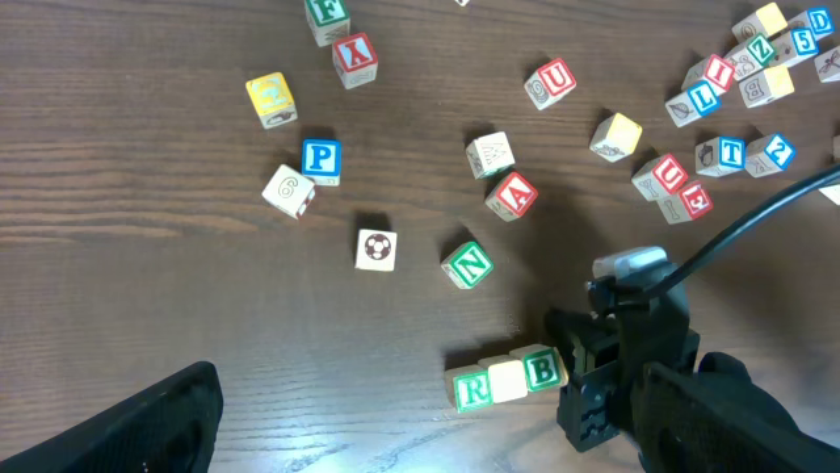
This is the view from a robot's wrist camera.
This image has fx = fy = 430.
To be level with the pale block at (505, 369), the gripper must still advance 19.2 centimeters.
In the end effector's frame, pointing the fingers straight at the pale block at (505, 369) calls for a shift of 6.7 centimeters right and 17.6 centimeters down.
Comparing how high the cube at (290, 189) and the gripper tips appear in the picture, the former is higher.
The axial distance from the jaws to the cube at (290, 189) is 24.4 centimeters.
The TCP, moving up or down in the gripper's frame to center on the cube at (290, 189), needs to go 4.1 centimeters down.
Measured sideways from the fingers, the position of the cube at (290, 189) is 10.3 centimeters left.
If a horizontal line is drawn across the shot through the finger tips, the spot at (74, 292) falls above it.
